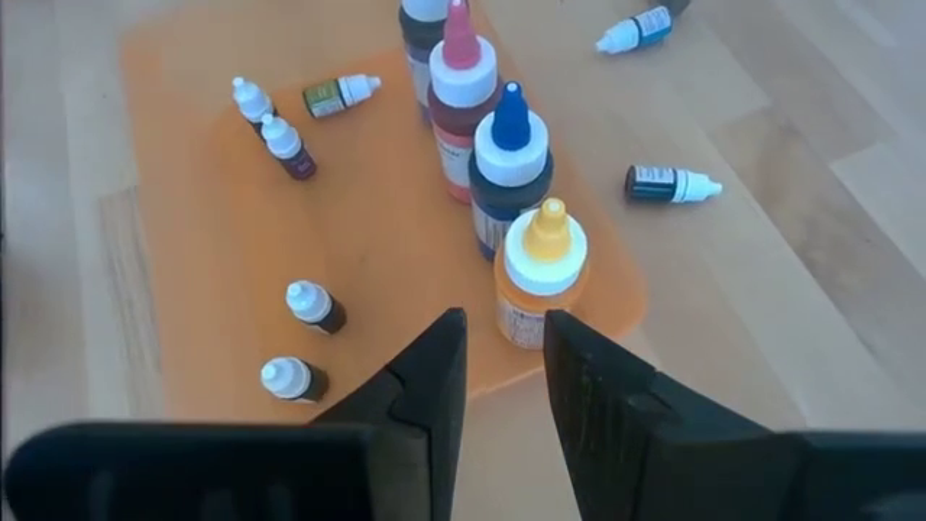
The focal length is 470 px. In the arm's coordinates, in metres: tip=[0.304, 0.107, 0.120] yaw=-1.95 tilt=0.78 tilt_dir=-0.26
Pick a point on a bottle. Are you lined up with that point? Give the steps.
Bottle: pixel (512, 158)
Where the gripper would land if it went straight down: (518, 406)
Error right in the image ~ 0.003 m
Error up in the image ~ 0.076 m
Image right, in the arm's axes = (cos(yaw), sin(yaw)) = (cos(-1.95), sin(-1.95)) = (-0.370, -0.929)
Image up, in the arm's axes = (-sin(yaw), cos(yaw)) = (0.929, -0.370)
Move = error right * image right + error up * image up = 0.003 * (-0.370, -0.929) + 0.076 * (0.929, -0.370) = (0.069, -0.031) m
Target = tip + move = (0.304, 0.107) + (0.069, -0.031) = (0.373, 0.076) m
Distance to move = sqrt(0.069**2 + (-0.031)**2) = 0.076 m
Lined up (within 0.02 m)? 0.076 >= 0.02, so no
